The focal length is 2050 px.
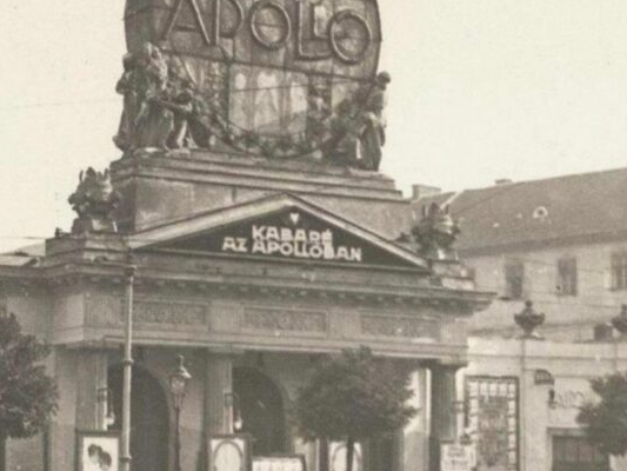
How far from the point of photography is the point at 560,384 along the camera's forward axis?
56257 mm

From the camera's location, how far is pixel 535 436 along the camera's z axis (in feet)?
182

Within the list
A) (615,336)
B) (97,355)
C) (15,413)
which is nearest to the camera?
(15,413)

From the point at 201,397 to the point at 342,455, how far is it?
4.04 metres

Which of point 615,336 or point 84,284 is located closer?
point 84,284

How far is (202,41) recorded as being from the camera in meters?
50.3

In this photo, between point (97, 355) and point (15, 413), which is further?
point (97, 355)

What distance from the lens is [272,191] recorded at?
164 ft

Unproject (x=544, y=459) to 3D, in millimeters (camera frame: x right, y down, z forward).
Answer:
(6248, 6075, 55609)

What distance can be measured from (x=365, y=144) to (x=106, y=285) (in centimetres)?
929

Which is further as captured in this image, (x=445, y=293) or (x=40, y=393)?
(x=445, y=293)

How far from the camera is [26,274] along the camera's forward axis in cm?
4755

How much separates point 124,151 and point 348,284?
253 inches

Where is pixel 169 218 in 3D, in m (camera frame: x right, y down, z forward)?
(-3.40, -0.40, 48.50)

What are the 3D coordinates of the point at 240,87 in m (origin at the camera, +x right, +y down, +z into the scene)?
(-1.82, -3.68, 50.96)

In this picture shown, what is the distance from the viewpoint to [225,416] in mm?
48100

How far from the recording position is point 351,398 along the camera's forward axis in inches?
1758

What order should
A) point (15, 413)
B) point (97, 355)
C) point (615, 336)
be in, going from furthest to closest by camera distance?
point (615, 336) > point (97, 355) > point (15, 413)

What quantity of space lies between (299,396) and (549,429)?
1201 centimetres

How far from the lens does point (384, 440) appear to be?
52145 millimetres

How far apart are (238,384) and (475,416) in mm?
7670

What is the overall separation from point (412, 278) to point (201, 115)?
265 inches

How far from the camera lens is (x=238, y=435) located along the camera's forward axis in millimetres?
47011
